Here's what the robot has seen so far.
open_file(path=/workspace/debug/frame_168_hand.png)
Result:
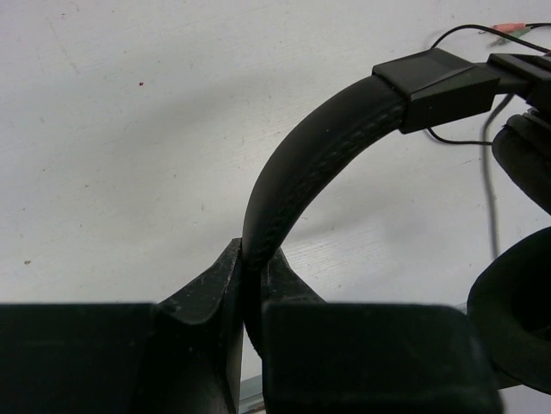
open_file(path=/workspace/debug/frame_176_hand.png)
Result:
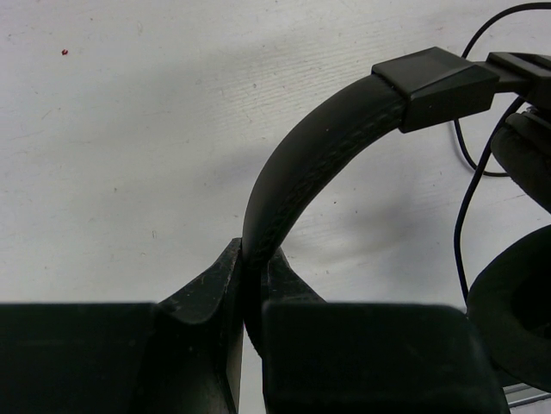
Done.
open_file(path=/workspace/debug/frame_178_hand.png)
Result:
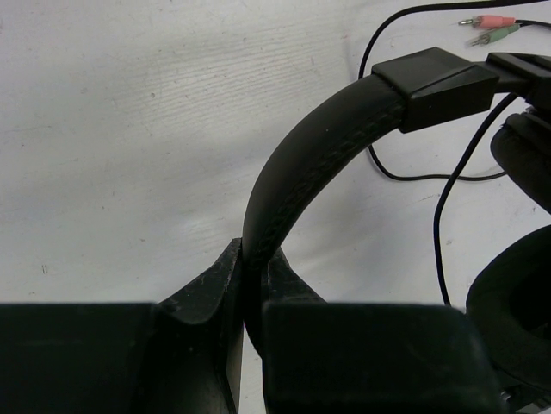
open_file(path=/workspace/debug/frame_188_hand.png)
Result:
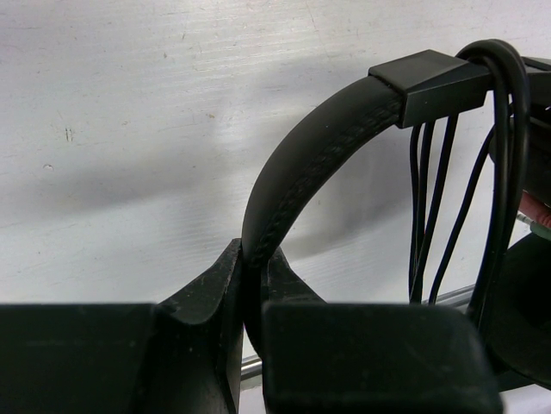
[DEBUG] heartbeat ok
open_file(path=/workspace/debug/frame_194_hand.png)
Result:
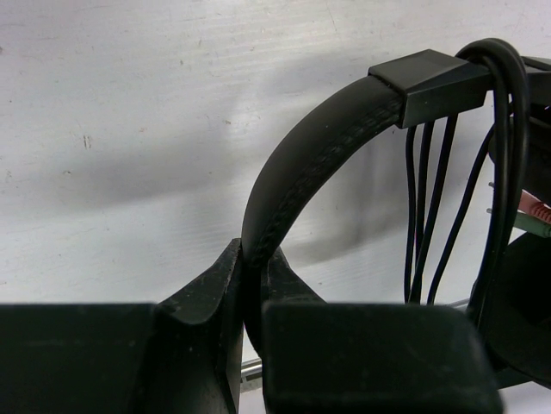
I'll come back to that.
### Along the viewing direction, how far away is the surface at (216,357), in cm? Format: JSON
{"answer_cm": 6.4}

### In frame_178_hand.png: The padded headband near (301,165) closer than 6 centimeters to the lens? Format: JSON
{"answer": false}

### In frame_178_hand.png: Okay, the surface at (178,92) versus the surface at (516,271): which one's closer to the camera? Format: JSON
{"answer": "surface at (516,271)"}

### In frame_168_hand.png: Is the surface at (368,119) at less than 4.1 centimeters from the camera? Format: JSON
{"answer": false}

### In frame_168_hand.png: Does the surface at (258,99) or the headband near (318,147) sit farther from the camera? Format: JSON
{"answer": "surface at (258,99)"}

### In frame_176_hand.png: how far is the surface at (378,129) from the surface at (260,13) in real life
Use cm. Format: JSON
{"answer_cm": 19.6}

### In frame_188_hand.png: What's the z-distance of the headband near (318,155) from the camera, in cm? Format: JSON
{"answer_cm": 9.5}

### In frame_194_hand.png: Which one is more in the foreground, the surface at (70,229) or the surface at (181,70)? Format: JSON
{"answer": "surface at (181,70)"}

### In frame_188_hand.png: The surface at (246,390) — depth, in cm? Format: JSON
{"answer_cm": 30.3}

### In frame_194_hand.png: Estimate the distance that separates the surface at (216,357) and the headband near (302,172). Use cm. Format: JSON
{"answer_cm": 5.5}

